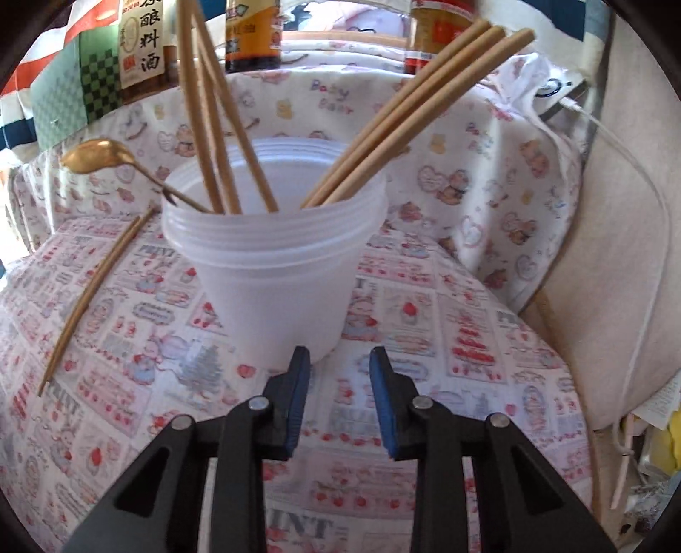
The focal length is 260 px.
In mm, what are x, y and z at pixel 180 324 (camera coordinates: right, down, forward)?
(-108, 26, 154)

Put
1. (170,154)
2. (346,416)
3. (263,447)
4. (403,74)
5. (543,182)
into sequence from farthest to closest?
(170,154)
(543,182)
(403,74)
(346,416)
(263,447)

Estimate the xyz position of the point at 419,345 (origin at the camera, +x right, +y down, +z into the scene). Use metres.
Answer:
(0.053, 0.038, 0.161)

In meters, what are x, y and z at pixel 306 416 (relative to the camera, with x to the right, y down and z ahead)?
(-0.017, 0.068, 0.123)

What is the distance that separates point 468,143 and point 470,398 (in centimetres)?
19.8

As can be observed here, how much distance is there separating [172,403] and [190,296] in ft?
0.274

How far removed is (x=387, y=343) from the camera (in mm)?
160

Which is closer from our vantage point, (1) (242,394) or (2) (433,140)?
(1) (242,394)

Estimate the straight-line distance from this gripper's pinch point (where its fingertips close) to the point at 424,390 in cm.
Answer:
5.6

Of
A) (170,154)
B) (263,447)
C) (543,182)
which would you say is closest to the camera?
(263,447)

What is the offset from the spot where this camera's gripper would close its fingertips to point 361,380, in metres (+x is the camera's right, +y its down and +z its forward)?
(0.012, 0.017, 0.011)

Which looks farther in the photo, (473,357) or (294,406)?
(473,357)

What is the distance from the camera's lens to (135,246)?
20.9cm

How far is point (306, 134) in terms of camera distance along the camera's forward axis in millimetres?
190

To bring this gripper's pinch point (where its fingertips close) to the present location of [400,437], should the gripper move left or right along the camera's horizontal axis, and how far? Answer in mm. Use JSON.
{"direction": "right", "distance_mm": 17}

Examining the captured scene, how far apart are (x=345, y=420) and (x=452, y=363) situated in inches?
3.10

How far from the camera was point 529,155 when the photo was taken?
0.162 meters

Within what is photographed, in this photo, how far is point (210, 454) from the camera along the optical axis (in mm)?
61

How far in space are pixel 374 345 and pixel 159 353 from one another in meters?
0.141

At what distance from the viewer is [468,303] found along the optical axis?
200 millimetres

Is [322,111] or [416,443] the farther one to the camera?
[322,111]

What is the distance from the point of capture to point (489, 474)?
49 mm

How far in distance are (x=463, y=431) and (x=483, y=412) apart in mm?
87

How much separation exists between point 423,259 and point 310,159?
0.483ft

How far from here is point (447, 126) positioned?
0.170m

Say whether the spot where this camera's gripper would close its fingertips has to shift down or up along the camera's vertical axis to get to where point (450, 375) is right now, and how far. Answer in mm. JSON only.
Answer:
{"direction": "down", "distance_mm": 20}

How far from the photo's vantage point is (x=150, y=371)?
0.126m
